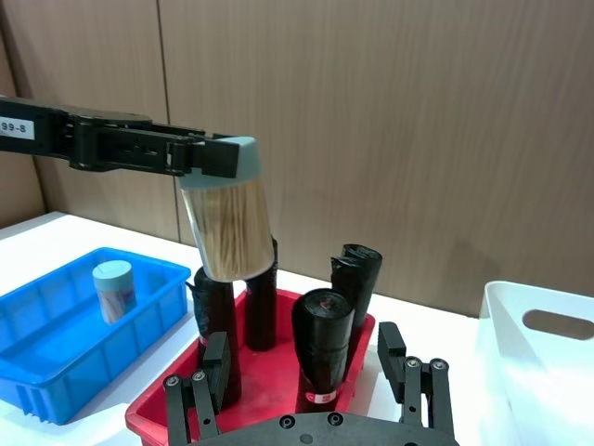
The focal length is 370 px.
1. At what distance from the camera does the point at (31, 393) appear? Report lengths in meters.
Maybe 0.354 meters.
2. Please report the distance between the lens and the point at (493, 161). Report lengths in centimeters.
Its depth is about 49.0 centimeters.
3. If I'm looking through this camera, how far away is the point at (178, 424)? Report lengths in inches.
About 4.6 inches from the camera.
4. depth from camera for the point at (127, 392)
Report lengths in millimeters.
It's about 419 millimeters away.
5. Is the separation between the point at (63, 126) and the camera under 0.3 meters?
yes
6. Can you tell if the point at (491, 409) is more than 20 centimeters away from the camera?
yes
